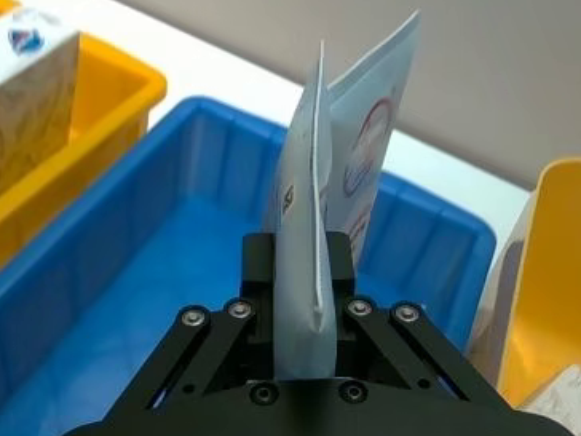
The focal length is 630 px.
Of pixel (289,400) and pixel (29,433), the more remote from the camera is pixel (29,433).
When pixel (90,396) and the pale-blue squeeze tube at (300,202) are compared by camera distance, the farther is pixel (90,396).
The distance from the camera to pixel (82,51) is 36.0 cm.
